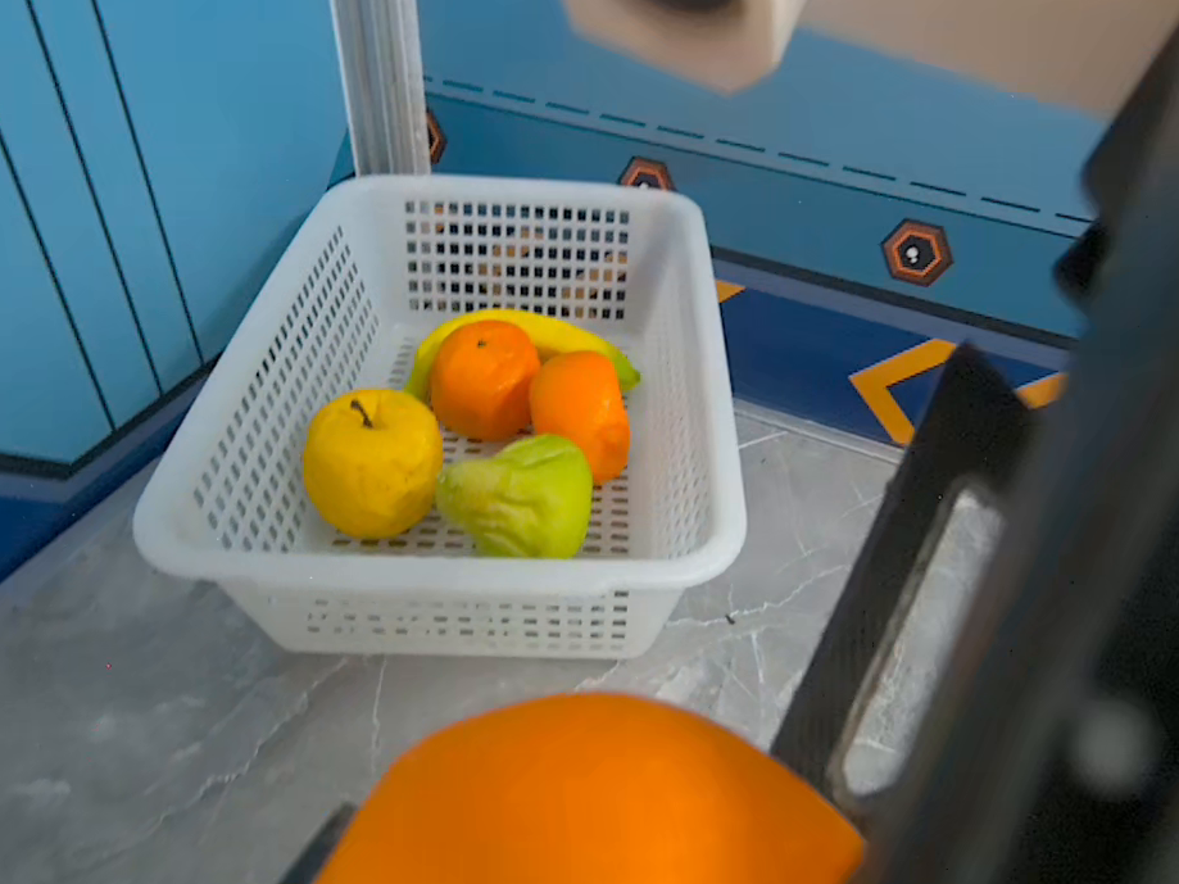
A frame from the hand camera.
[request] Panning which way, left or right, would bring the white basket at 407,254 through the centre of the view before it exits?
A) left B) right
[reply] A) left
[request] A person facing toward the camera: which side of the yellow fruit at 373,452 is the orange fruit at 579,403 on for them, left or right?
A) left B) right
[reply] A) left
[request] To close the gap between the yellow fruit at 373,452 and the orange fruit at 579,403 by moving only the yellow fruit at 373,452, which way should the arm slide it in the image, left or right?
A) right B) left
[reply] A) right
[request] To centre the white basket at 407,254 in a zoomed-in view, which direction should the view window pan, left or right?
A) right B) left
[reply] B) left
